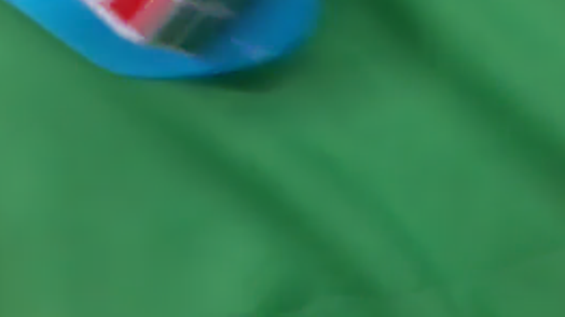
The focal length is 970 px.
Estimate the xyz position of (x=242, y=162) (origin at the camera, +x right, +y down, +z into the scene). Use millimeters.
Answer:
(-14, 1, 333)

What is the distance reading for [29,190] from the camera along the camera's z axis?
0.336 meters

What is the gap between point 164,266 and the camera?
0.338m

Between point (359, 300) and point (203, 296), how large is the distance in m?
0.053

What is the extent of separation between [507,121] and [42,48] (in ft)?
0.526

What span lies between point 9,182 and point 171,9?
0.105 meters

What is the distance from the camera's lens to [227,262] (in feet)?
1.107

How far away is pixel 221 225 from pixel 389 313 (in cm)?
6.5

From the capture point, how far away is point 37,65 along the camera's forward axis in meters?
0.332

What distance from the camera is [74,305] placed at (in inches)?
13.37

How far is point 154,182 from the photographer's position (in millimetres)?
335

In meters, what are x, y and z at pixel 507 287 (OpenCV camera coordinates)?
(0.077, 0.044, 0.337)

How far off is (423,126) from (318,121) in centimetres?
3.6

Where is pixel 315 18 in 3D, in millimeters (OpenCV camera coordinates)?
(11, -47, 327)

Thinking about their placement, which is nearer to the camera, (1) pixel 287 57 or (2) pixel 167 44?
(2) pixel 167 44

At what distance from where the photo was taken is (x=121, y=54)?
32.0 centimetres

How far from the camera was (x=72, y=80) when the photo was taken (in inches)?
13.07

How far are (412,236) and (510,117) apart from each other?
0.052 meters

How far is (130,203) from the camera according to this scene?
0.336 meters

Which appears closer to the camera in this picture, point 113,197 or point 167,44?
point 167,44
